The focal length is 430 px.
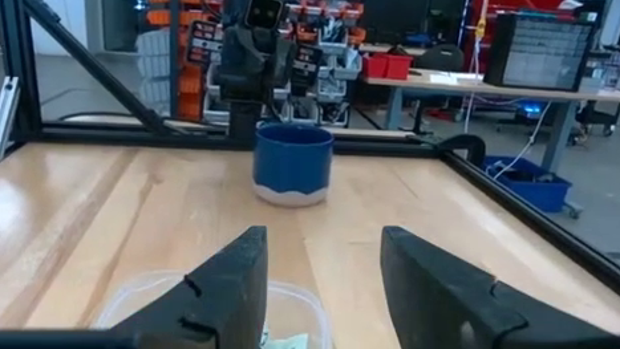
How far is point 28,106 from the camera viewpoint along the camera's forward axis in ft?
2.201

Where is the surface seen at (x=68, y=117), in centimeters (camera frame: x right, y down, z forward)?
(-47.1, -11.1, 79.8)

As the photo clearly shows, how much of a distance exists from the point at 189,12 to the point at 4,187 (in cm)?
246.3

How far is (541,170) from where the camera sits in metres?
2.888

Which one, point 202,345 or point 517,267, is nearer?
point 202,345

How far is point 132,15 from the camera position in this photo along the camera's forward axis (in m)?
4.788

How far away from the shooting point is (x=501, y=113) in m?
4.776

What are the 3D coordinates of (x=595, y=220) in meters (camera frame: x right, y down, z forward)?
(1.781, 0.291, 2.783)

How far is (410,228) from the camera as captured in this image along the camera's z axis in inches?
20.75

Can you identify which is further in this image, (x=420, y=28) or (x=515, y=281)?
(x=420, y=28)

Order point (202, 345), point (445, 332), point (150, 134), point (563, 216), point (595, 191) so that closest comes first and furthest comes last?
point (202, 345) < point (445, 332) < point (150, 134) < point (563, 216) < point (595, 191)

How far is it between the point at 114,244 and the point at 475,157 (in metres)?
0.640

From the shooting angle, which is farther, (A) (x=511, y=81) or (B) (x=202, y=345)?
(A) (x=511, y=81)

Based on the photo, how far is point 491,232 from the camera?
0.538 metres

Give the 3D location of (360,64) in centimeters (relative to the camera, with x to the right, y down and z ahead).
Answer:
(26.3, -58.6, 229.6)

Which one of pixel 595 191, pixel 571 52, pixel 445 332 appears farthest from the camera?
pixel 595 191

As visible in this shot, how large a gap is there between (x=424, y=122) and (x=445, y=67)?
107.4cm

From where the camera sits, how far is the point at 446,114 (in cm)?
474.7

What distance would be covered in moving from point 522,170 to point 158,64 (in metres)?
2.527

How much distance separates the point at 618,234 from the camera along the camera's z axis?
2.629 metres

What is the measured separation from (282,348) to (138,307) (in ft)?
0.414

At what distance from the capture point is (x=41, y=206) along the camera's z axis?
1.575 ft

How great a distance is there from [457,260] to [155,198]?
50.3 cm
